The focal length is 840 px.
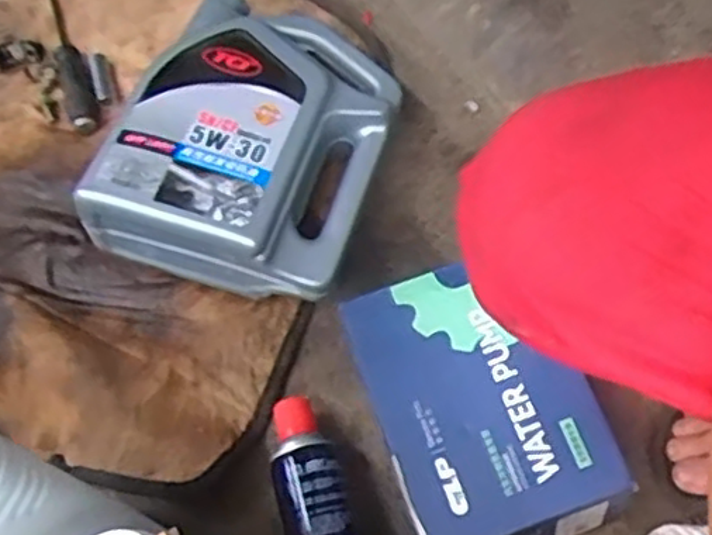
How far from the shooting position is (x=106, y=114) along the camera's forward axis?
3.078 ft

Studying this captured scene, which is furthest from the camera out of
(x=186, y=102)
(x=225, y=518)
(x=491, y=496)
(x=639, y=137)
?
(x=186, y=102)

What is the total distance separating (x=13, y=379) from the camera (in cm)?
78.5

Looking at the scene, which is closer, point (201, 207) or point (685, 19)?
point (201, 207)

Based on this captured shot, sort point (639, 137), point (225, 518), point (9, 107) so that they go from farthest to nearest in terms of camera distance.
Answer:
1. point (9, 107)
2. point (225, 518)
3. point (639, 137)

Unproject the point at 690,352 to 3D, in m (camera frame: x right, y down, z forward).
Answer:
(0.149, 0.038, 0.361)

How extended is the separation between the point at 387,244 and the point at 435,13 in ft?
0.90

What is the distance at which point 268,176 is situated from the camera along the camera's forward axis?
2.406 feet

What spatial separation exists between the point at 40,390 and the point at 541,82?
0.56m

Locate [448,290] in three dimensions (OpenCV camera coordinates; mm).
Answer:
(73, 18, 654)

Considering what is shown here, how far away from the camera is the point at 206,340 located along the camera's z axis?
2.560 feet

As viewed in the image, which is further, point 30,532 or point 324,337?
point 324,337

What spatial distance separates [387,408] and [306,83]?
0.33 m

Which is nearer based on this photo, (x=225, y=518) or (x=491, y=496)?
(x=491, y=496)

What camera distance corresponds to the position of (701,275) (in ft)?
1.15

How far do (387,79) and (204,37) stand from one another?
17.7cm

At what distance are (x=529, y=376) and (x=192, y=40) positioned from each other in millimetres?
453

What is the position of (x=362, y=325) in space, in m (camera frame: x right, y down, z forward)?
(0.005, 0.046, 0.662)

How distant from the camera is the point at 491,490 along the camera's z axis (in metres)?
0.58

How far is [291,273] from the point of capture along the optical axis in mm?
721

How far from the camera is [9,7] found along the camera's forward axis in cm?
104.4

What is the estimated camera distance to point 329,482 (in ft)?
2.18

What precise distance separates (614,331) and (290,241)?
1.358 ft
